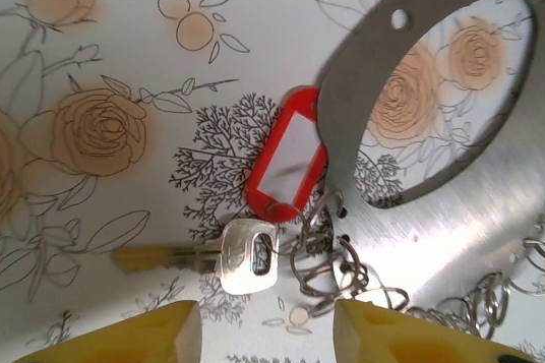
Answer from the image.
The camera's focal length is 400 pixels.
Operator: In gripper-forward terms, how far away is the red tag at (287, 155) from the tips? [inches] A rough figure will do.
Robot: Looks like 2 in.
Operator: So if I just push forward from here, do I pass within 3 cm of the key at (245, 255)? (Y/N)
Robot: Y.
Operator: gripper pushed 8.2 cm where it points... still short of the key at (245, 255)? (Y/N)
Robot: N.
